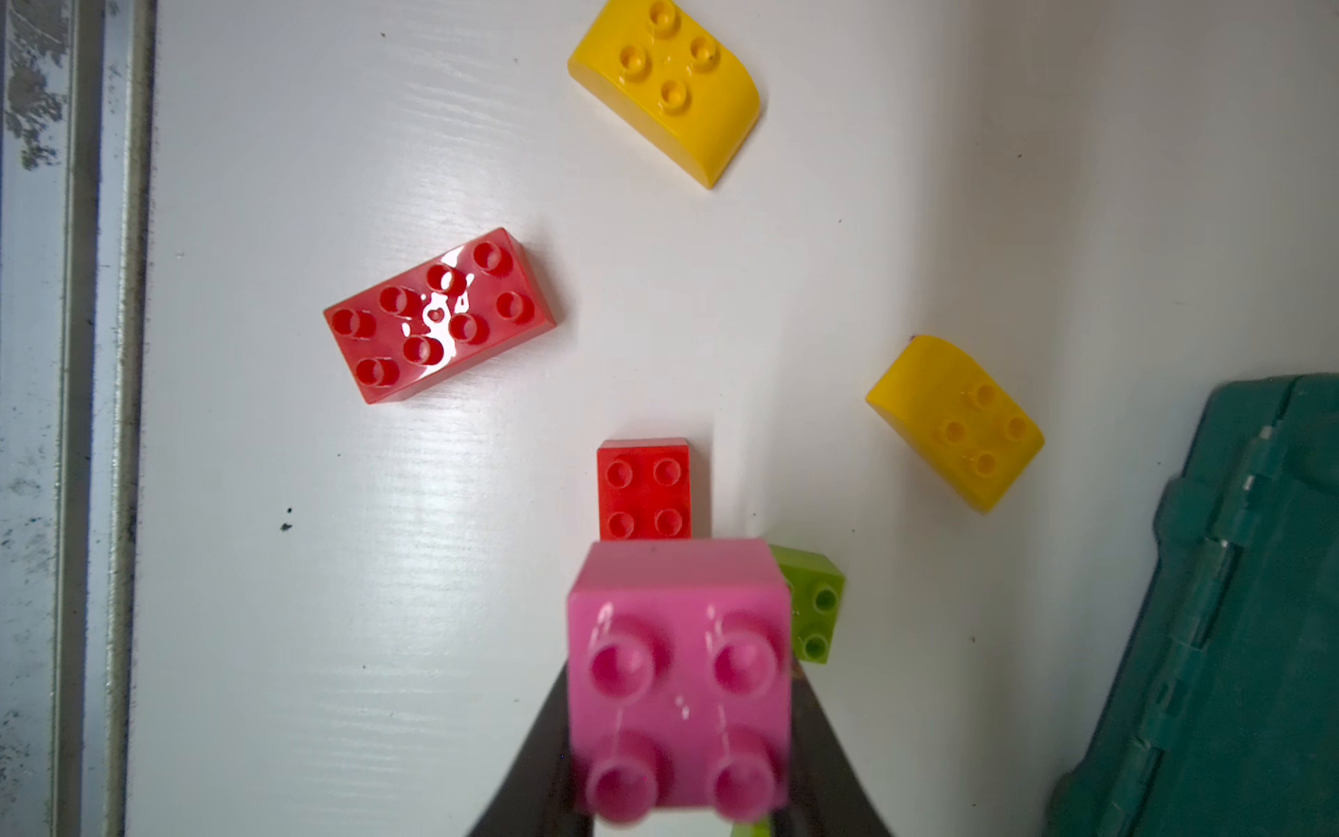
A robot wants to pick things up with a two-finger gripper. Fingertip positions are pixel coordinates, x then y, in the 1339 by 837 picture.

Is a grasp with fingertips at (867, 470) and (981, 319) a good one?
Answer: Yes

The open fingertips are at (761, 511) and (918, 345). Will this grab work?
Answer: No

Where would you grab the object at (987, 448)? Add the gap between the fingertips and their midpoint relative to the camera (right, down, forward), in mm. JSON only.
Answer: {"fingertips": [[899, 478], [997, 360]], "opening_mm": 56, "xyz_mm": [103, 3, 180]}

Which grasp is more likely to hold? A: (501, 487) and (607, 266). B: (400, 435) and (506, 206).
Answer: B

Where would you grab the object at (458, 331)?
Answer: [[416, 240], [487, 397]]

